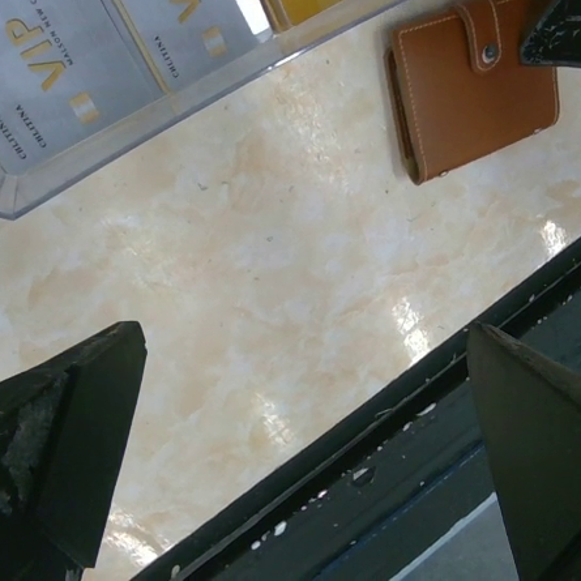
Side of the gripper the brown cover at x=474, y=103 is on (as seen in the image): right
With respect to the box at x=59, y=52, the brown cover at x=474, y=103 is positioned to the right in the frame.
